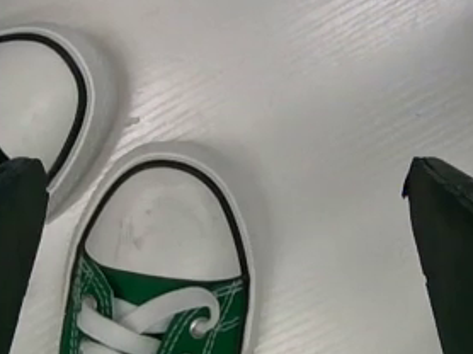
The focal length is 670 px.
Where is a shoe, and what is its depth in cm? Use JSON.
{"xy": [157, 334], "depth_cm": 28.5}
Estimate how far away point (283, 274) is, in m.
0.329
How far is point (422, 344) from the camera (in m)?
0.326
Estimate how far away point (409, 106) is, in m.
0.332
